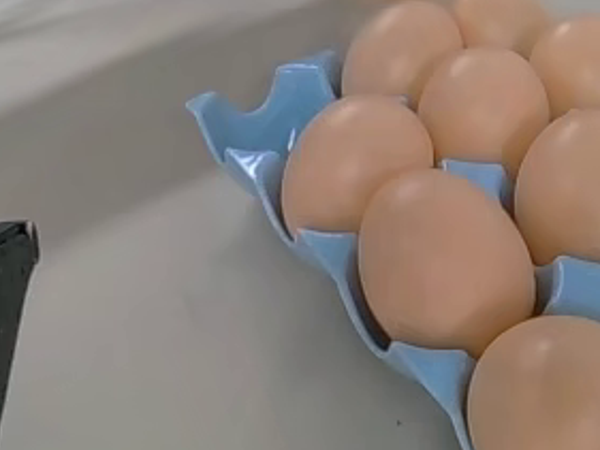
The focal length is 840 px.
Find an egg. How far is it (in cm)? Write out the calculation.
Pixel: (447, 269)
Opposite edges: (373, 311), (506, 216)
Size in pixels = sqrt((506 - 373)**2 + (311 - 216)**2) = 163 px
Real size ~ 4.0 cm
Distance from the camera = focal length * real size / size in pixels = 840 * 4.0 / 163 = 20.6 cm
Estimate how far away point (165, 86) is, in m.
0.36
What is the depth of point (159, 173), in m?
0.31
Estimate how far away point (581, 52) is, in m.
0.27
